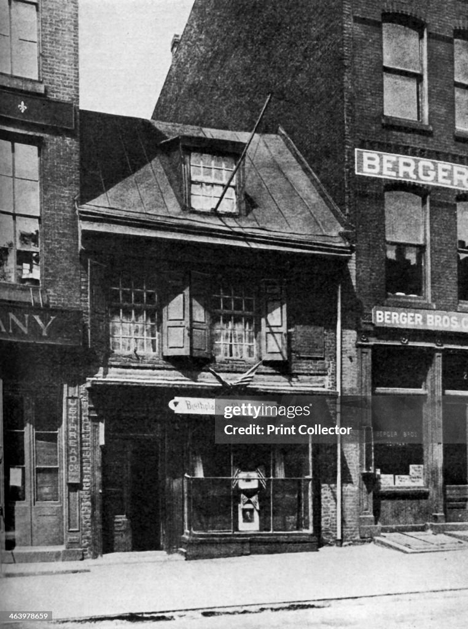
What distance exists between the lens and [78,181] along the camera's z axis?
43.5ft

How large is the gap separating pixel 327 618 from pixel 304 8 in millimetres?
11427

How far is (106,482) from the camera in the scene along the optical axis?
531 inches

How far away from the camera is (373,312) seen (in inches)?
603

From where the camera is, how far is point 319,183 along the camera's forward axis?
16.1 meters

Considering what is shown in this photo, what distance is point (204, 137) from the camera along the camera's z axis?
1471 cm

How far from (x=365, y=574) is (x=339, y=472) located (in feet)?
7.78

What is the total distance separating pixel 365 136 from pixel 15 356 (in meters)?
7.36

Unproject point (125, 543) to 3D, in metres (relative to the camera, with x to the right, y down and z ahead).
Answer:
(-1.67, 3.54, 13.56)

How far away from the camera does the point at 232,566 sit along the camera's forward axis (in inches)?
508

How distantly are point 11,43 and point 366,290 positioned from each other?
23.3 feet

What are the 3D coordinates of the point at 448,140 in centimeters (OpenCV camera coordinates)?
(384, -311, 1575)

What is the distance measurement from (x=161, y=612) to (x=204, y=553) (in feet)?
10.3

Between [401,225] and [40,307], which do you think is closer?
[40,307]

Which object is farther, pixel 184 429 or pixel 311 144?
pixel 311 144

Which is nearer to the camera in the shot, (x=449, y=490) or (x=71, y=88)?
(x=71, y=88)

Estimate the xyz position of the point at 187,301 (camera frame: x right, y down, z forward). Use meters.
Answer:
(-0.73, -0.21, 13.89)

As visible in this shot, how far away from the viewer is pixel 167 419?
13.9 meters

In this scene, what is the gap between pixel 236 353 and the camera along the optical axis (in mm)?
14273

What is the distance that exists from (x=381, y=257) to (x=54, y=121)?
20.2ft

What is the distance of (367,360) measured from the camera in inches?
601
